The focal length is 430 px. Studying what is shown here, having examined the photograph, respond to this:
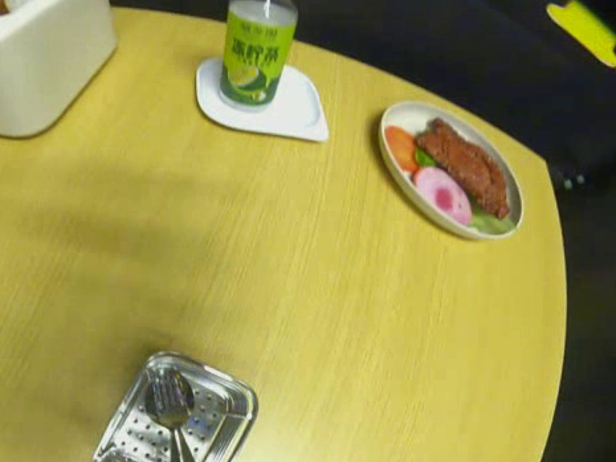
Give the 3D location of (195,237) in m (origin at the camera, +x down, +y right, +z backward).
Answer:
(0.006, -0.096, -0.364)

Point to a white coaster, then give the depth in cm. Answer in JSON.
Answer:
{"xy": [276, 115], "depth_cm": 45.6}

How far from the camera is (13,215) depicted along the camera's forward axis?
0.337 m

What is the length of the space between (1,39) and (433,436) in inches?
20.03

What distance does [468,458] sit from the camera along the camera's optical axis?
1.071 ft

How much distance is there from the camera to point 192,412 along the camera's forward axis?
0.931ft

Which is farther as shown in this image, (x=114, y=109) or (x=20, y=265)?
(x=114, y=109)

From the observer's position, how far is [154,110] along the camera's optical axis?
1.436 ft

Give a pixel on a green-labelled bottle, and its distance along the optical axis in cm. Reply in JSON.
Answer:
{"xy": [258, 36], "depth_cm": 35.0}

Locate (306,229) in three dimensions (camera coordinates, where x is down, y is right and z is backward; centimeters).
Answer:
(-0.1, -0.1, -38.8)

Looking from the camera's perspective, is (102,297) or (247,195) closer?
(102,297)

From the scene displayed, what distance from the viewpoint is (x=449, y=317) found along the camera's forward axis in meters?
0.382

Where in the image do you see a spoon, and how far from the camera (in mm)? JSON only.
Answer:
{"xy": [172, 413], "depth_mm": 266}

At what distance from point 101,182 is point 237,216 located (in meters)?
0.133

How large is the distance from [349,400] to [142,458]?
6.73 inches

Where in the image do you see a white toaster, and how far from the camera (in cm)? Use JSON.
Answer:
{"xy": [20, 56], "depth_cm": 28.7}

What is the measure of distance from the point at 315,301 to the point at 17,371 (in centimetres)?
25.6

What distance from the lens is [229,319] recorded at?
334 mm

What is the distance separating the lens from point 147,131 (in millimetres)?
420

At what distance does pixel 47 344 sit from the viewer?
0.944 feet

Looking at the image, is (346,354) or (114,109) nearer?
(346,354)
